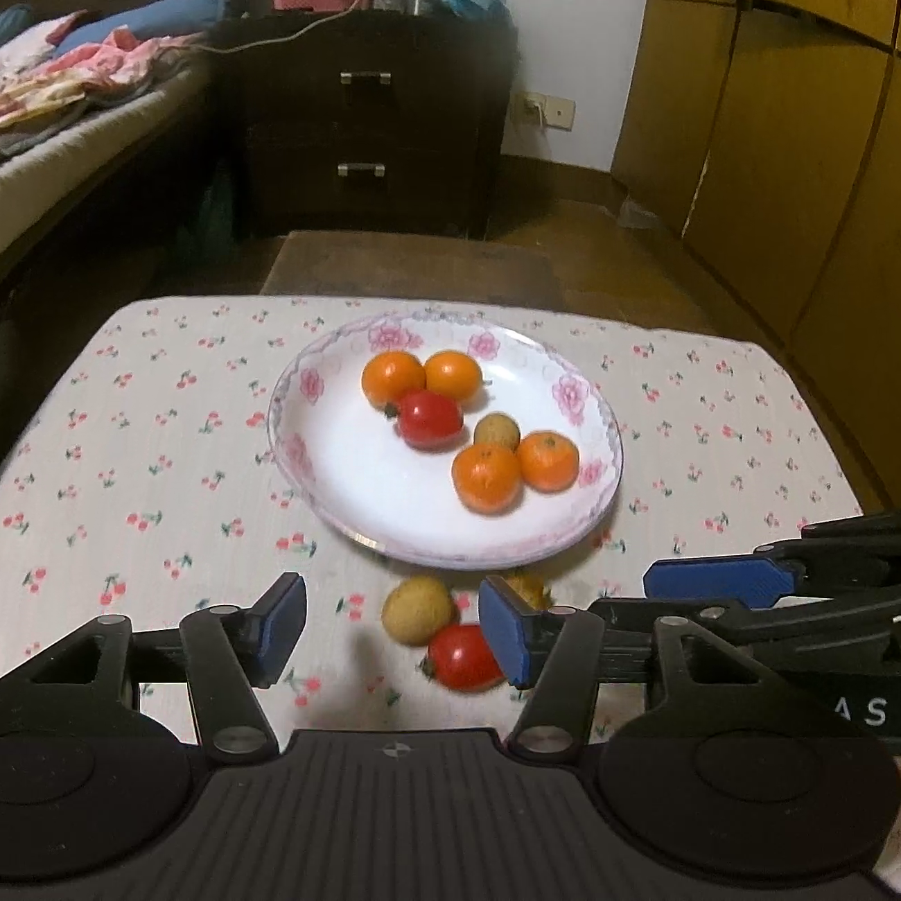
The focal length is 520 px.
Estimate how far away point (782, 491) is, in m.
0.286
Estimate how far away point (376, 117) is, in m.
0.827
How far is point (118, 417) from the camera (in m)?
0.289
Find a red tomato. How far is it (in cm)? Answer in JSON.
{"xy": [460, 661], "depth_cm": 18.9}
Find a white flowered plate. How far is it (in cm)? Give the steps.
Location: (341, 455)
Opposite edges: (269, 416), (621, 464)
Apparent span = √((621 - 269)² + (464 - 416)²) = 355 px
Real span ≈ 18.0 cm
Distance = focal length × real span / apparent span = 520 × 18.0 / 355 = 26.4 cm
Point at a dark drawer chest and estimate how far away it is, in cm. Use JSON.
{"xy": [371, 120], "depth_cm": 83.1}
